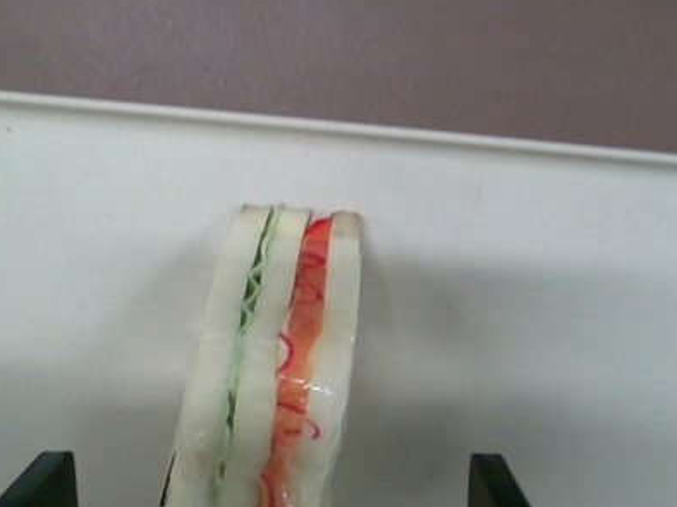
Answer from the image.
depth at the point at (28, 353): 25.7 centimeters
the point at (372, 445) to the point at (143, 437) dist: 9.1 centimeters
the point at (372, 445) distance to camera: 26.7 centimeters
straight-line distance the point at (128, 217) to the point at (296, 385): 9.9 centimeters
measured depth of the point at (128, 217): 25.0 centimeters
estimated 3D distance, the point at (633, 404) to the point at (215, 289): 17.3 centimeters
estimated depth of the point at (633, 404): 26.8 centimeters
